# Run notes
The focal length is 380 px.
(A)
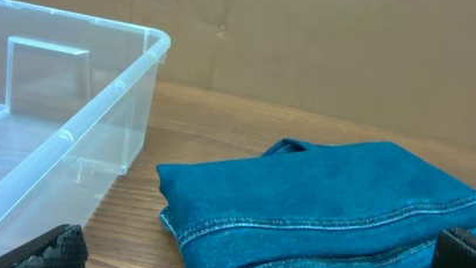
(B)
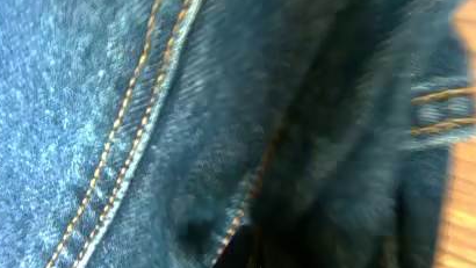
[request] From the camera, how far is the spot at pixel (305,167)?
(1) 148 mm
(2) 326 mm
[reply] (1)
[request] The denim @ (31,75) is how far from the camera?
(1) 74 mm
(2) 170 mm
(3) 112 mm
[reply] (2)
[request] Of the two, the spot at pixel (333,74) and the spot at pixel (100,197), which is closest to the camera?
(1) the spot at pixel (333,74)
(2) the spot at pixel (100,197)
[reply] (1)
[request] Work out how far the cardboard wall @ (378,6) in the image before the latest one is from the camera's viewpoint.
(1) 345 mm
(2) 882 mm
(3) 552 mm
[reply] (3)
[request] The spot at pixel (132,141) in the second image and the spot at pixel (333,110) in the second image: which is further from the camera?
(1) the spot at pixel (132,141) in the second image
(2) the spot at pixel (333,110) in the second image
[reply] (1)
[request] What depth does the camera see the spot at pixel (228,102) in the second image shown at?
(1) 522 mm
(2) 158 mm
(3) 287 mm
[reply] (2)
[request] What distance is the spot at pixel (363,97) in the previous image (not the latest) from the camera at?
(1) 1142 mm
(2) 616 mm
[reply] (2)
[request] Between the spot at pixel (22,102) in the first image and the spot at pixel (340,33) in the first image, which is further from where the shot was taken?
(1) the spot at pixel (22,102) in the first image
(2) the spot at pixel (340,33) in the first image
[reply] (2)
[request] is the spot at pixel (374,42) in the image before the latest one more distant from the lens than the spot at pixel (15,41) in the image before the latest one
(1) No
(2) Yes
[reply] (2)
